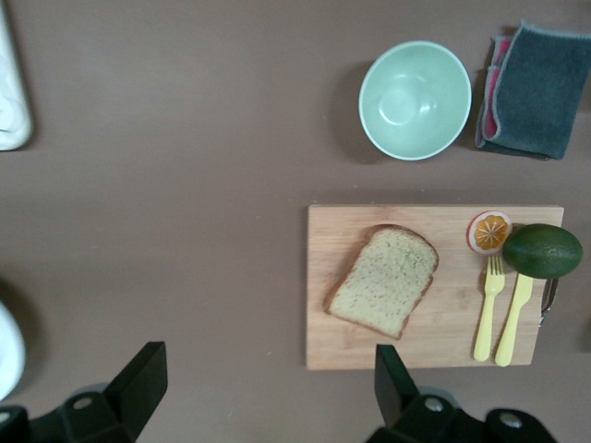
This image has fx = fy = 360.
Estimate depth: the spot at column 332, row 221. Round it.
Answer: 18in.
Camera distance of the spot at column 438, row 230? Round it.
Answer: 18in.
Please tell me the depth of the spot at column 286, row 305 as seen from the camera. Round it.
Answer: 19in.
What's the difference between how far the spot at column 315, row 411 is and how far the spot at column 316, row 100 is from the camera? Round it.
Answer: 5in.
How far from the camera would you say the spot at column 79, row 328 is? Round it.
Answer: 19in.
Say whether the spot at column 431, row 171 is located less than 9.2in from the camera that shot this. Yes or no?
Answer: No.
